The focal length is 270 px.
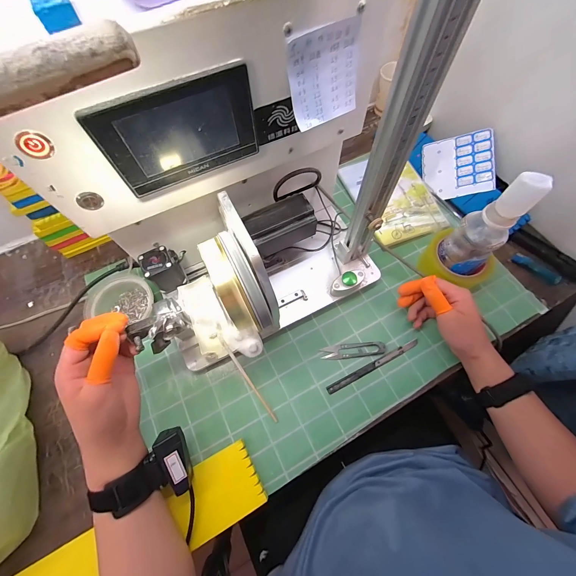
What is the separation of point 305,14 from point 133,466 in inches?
18.37

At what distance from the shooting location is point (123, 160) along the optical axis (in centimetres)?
23.6

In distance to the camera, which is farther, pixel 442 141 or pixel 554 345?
pixel 442 141

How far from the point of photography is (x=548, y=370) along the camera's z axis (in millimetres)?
458

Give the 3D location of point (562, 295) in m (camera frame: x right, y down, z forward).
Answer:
(0.461, 0.012, 0.448)

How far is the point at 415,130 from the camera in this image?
0.255 m

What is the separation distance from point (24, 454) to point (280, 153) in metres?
0.507

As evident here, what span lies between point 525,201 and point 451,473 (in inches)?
14.81

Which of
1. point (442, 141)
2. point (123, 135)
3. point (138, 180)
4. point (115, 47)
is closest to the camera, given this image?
point (115, 47)

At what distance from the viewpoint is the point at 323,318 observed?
45.0cm

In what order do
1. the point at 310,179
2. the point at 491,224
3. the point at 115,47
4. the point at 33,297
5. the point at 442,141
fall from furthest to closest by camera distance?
the point at 442,141 > the point at 33,297 > the point at 310,179 > the point at 491,224 > the point at 115,47

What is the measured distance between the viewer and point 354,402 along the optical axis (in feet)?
1.301

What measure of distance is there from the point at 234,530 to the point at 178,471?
333 millimetres

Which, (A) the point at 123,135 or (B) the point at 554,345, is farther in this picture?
(B) the point at 554,345

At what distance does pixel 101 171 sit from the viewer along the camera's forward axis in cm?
23.8

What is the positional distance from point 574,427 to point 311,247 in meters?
0.602

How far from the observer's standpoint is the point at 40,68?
0.367 feet

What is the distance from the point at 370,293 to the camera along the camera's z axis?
1.531 ft

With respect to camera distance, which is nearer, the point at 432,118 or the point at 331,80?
the point at 331,80

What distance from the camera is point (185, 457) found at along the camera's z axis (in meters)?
0.334

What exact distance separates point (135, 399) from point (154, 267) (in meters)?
0.171

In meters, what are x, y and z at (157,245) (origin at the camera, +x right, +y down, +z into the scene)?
(-0.191, -0.063, 0.393)

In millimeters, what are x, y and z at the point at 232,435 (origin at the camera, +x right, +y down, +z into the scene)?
(-80, 211, 382)
